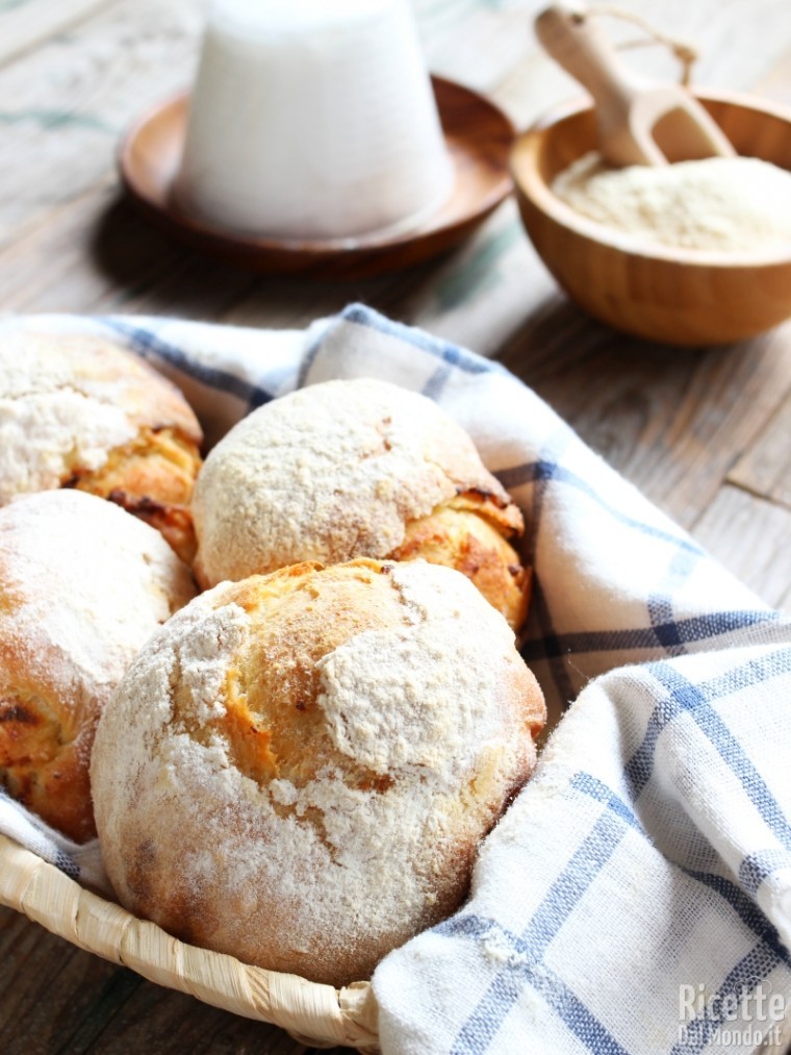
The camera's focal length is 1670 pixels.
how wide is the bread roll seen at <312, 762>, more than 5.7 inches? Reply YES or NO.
NO.

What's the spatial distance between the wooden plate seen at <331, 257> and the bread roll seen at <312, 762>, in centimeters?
31.7 centimeters.

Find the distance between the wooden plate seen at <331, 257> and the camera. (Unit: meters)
0.649 meters.

